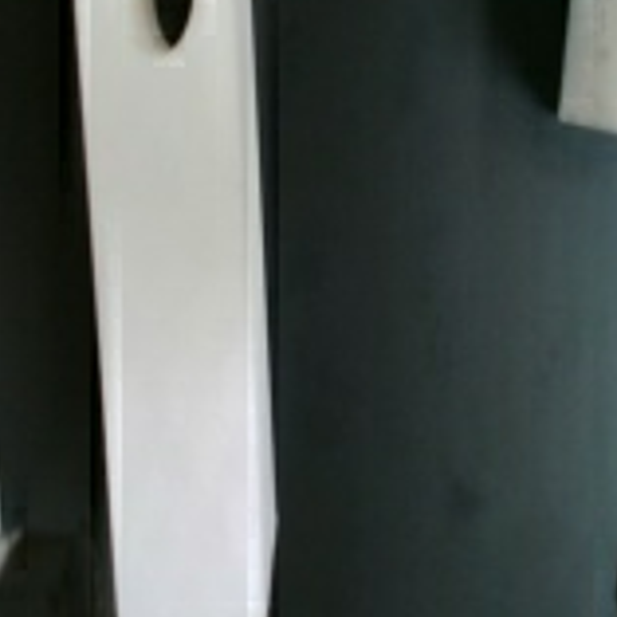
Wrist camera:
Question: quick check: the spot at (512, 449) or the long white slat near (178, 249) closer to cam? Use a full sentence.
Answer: Of the spot at (512, 449) and the long white slat near (178, 249), the shallower in depth is the long white slat near (178, 249).

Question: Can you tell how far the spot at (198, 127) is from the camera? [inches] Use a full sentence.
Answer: The spot at (198, 127) lies at roughly 4.7 in from the camera.

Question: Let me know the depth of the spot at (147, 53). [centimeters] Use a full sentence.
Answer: The range from the camera to the spot at (147, 53) is 12.0 cm.

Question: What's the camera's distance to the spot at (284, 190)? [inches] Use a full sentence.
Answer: From where the picture was taken, the spot at (284, 190) is about 6.0 in away.

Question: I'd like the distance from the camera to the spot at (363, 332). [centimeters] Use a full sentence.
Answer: From the viewpoint of this photo, the spot at (363, 332) is 15.5 cm away.

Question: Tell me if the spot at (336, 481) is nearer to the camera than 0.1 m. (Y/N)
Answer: N

